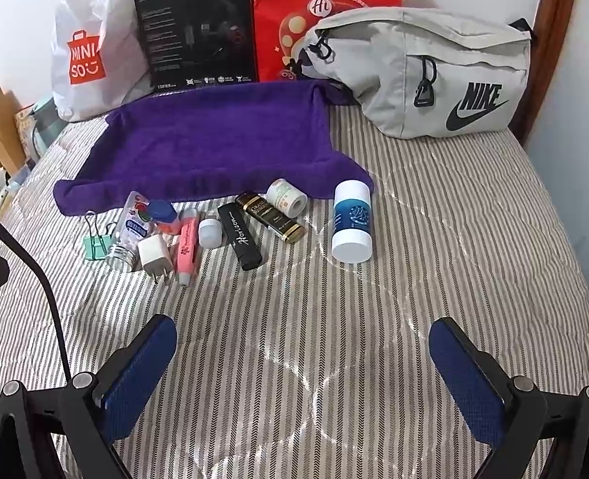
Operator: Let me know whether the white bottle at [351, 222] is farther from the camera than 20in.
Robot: nope
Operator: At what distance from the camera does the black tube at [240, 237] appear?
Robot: Estimated at 11.0in.
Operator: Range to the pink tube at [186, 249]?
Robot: Approximately 10.7in.
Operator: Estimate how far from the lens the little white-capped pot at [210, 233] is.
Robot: Roughly 10.7in from the viewpoint.
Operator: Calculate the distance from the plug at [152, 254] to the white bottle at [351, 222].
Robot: That's roughly 7.3in.
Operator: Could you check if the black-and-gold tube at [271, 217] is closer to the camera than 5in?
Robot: nope
